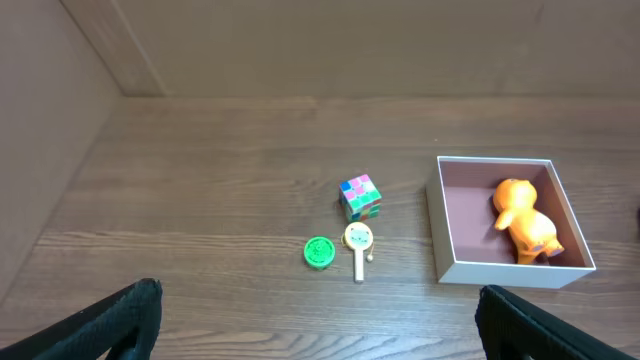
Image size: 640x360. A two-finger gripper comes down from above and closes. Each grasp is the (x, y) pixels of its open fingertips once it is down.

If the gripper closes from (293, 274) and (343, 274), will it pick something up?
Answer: No

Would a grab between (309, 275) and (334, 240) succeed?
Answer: Yes

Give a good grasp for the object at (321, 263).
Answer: [[299, 258], [340, 253]]

